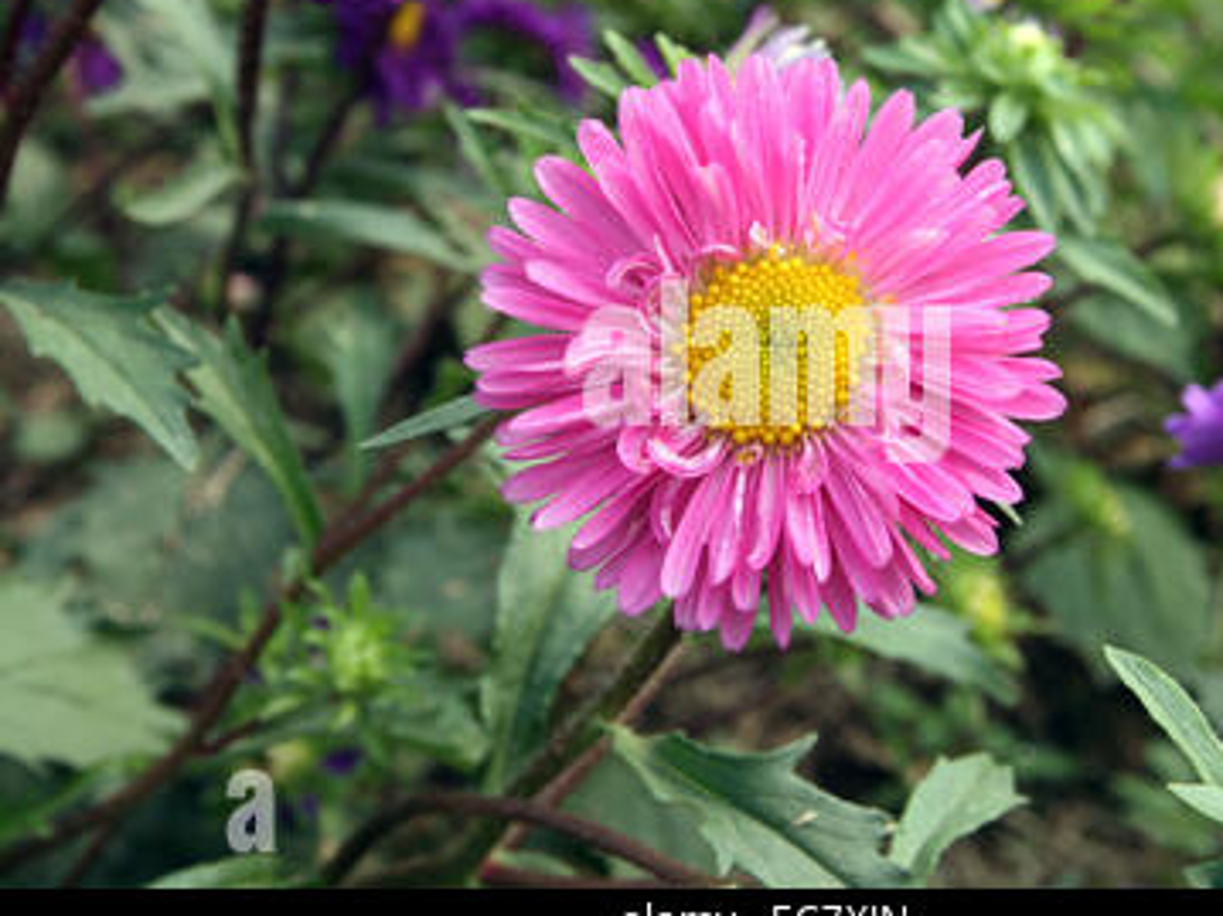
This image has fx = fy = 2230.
How far does the pink aster flower located at (747,389) lie from the point of view of this shot?
=> 26.0 centimeters.
What's the z-distance of the yellow disc floret located at (775,345) from the camera?
=> 26.2 centimeters.
Does the spot at (400,706) appear deeper in the image than the spot at (836,410)? (yes/no)
=> Yes.
